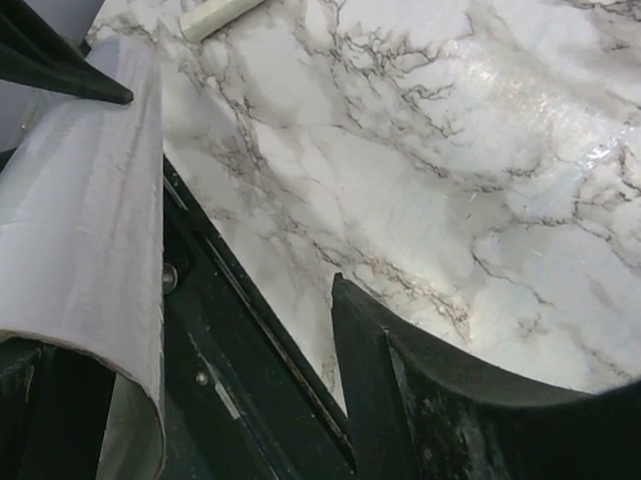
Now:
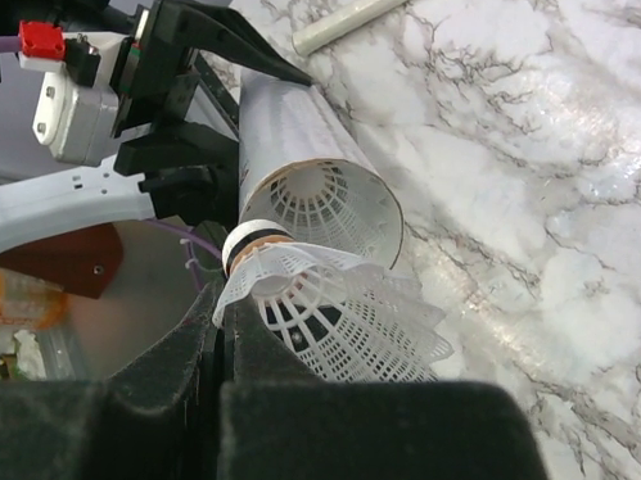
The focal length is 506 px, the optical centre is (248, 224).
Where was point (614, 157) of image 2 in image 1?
[548, 166]
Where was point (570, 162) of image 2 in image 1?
[498, 172]
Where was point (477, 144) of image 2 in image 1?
[392, 149]
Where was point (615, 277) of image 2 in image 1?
[554, 315]
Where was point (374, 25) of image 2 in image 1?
[272, 4]
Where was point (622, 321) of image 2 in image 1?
[562, 368]
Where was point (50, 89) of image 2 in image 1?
out of view
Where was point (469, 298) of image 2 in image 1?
hidden
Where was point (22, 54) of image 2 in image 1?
moved
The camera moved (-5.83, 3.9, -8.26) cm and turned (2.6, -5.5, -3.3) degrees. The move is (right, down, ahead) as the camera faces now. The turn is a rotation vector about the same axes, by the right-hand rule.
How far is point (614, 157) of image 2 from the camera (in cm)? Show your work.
Match in image 1: (548, 166)
Lens distortion: small
Without the rotation = (548, 166) rotated by (-2.6, 5.5, 3.3) degrees = (619, 206)
Parallax in y = 206 - 157 = 49 px
Pixels from centre = 206 - 224 = -18 px
Depth = (focal length × move down - pixels from centre × move ahead) / parallax = (506 × 3.9 - (-18) × (-8.26)) / 49 = (1973.4 - 148.68) / 49 = 1824.72 / 49 = 37.2 cm
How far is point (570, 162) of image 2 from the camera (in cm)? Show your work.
Match in image 1: (498, 172)
Lens distortion: small
Without the rotation = (498, 172) rotated by (-2.6, 5.5, 3.3) degrees = (563, 210)
Parallax in y = 210 - 162 = 48 px
Pixels from centre = 210 - 224 = -14 px
Depth = (focal length × move down - pixels from centre × move ahead) / parallax = (506 × 3.9 - (-14) × (-8.26)) / 48 = (1973.4 - 115.64) / 48 = 1857.76 / 48 = 38.7 cm
